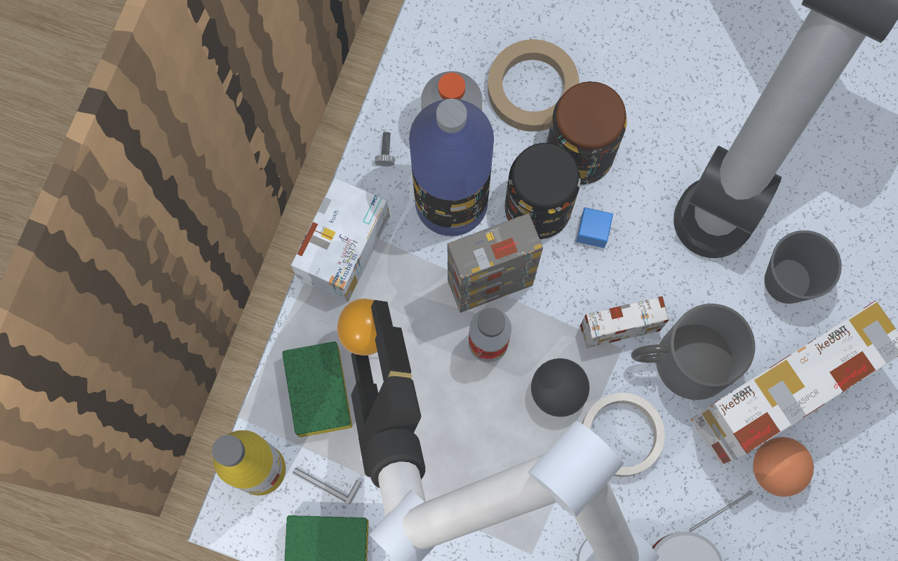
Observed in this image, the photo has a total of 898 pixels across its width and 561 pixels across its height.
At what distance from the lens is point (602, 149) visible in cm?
150.6

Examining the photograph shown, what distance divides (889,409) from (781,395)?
21.7cm

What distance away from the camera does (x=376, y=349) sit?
147.9 centimetres

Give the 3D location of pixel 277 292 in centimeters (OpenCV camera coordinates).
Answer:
(-31.0, 2.2, 243.5)

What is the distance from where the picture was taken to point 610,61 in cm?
166.1

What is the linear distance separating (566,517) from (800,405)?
0.299 meters

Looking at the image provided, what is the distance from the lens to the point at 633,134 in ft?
5.382

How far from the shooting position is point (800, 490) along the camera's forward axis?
1502mm

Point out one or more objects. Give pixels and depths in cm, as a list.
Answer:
- box (341,239): 153.6 cm

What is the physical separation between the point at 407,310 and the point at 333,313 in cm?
8.8

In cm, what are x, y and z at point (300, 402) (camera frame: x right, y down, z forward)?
(-16.9, 13.9, 153.6)

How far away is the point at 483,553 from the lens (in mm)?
1532

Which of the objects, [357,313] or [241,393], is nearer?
[357,313]

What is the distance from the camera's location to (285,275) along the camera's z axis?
2442 millimetres

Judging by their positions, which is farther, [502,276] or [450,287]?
[450,287]

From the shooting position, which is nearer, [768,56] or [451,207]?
[451,207]

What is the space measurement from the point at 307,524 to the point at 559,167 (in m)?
0.486

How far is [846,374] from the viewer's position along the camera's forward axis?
1.429 meters
